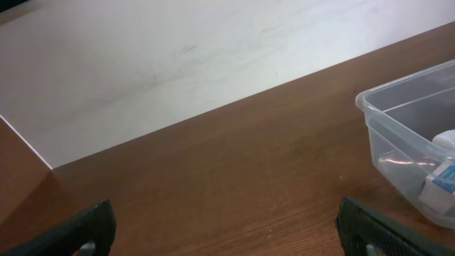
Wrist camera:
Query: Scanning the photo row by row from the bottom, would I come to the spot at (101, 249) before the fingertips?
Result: Yes.
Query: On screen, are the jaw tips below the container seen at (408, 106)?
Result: Yes.
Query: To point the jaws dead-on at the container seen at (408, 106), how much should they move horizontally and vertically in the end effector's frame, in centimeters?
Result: Move the gripper 22.0 centimeters to the right and 2.6 centimeters down.
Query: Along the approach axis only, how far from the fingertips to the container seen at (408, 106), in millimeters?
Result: Something like 192 millimeters.
